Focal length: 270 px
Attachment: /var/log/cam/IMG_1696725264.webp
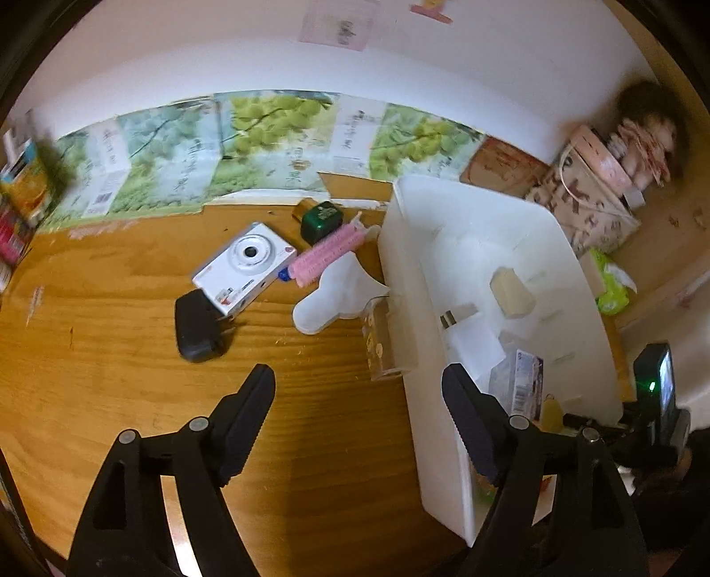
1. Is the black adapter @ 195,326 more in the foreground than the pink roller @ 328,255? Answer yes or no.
yes
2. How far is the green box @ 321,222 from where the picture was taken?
roughly 25 centimetres
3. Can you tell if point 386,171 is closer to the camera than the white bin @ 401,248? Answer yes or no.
no
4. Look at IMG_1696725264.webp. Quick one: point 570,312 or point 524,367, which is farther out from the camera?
point 570,312
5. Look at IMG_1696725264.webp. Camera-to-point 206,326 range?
roughly 19 centimetres
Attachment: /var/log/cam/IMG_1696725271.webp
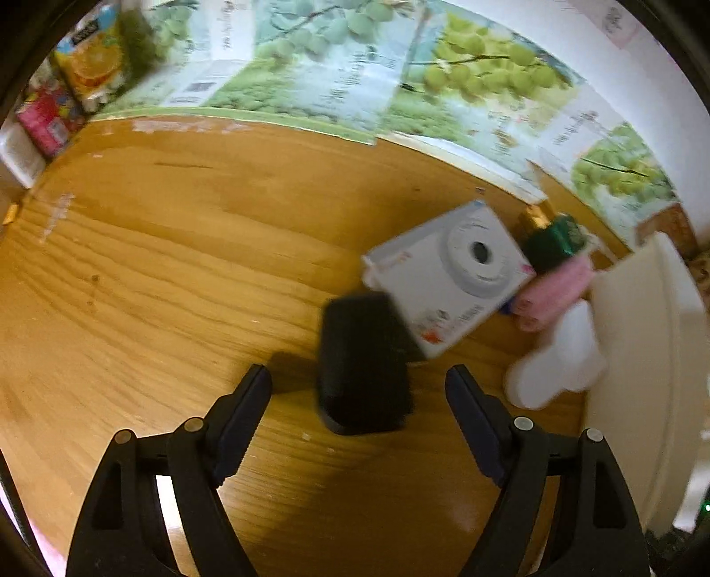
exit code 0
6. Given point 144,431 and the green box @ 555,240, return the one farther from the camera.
the green box @ 555,240
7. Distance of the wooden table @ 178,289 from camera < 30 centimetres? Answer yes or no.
yes
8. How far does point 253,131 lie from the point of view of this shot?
roughly 16 centimetres
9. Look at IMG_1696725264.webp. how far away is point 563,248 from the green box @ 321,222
roughly 30 centimetres
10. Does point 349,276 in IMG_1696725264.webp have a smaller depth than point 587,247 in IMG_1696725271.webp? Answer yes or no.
no
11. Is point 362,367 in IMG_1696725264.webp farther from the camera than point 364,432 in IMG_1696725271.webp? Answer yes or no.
yes
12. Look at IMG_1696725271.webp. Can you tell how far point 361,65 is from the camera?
roughly 19 centimetres
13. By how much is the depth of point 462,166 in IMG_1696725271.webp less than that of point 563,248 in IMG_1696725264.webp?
9 centimetres
